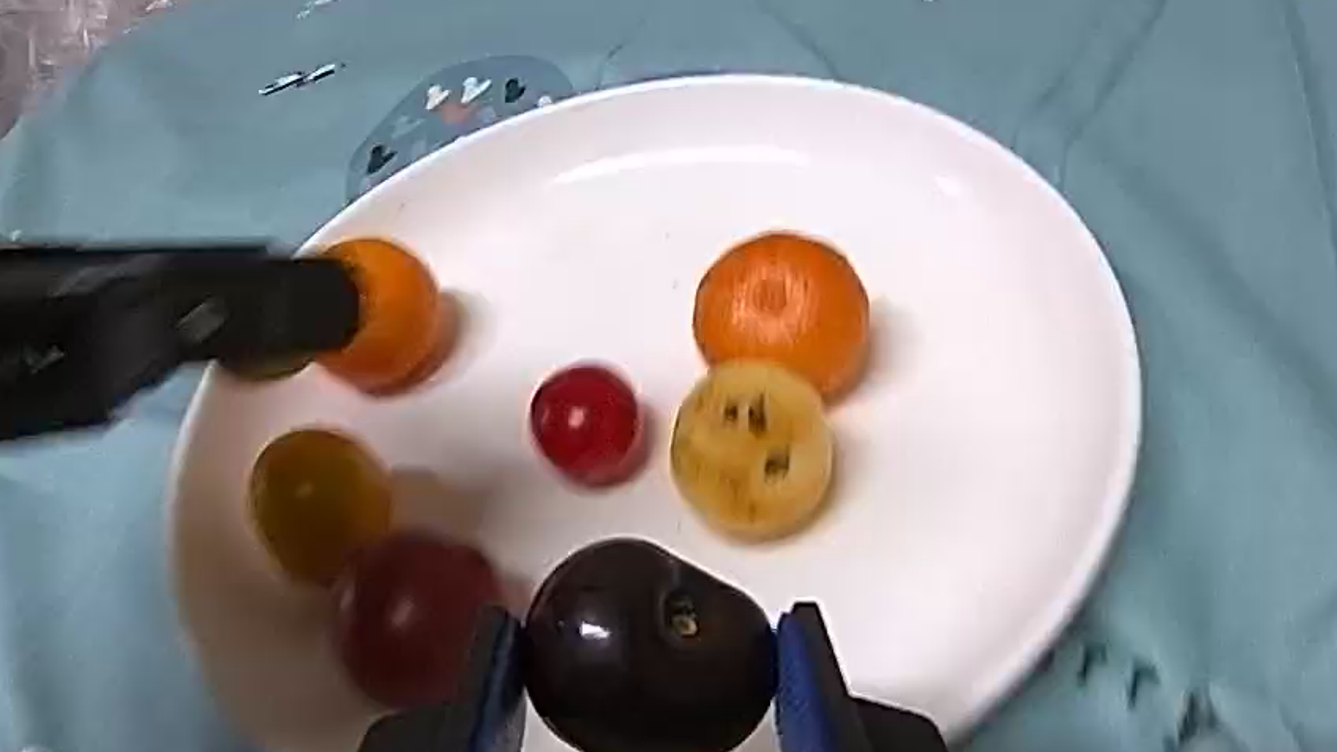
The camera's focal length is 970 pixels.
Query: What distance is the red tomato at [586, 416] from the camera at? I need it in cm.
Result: Approx. 23.7 centimetres
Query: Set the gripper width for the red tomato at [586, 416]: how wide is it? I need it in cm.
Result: Approx. 3.1 centimetres
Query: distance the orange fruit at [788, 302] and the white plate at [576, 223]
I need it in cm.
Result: Approx. 10.8 centimetres
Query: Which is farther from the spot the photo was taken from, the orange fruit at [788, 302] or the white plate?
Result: The white plate
